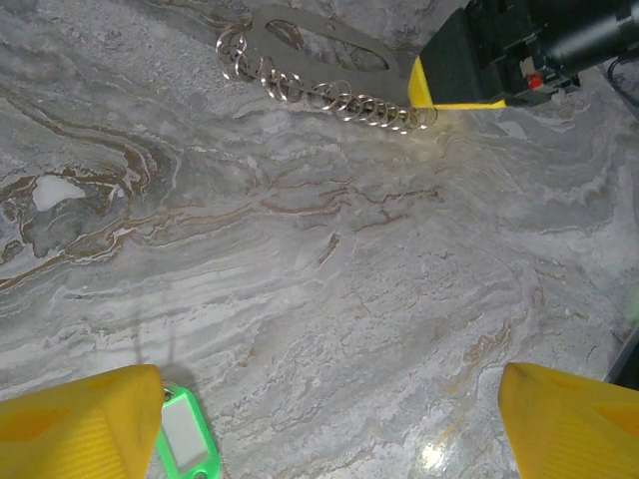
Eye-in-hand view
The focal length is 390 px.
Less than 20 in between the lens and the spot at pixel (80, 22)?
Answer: yep
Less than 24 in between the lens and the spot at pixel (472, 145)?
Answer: yep
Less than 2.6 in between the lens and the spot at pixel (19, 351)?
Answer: nope
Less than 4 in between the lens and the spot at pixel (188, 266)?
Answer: nope
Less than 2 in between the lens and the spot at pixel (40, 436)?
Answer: nope
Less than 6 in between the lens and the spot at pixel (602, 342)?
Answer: nope
